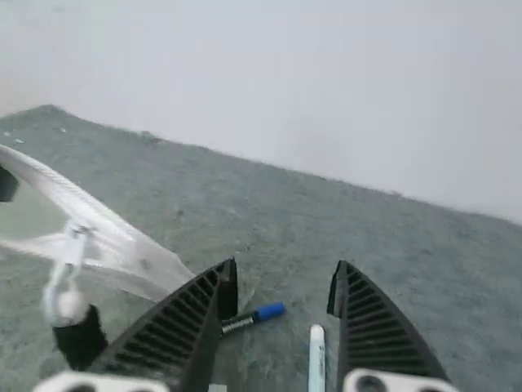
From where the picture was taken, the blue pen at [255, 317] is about 345 mm away.
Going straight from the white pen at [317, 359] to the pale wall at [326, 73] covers 345 mm.
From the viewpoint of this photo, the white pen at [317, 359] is 305 mm away.
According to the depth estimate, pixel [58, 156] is 602 mm from the camera.
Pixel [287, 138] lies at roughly 568 mm from the camera.
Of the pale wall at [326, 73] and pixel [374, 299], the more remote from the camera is the pale wall at [326, 73].
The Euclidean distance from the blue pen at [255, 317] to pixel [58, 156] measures 453 mm.
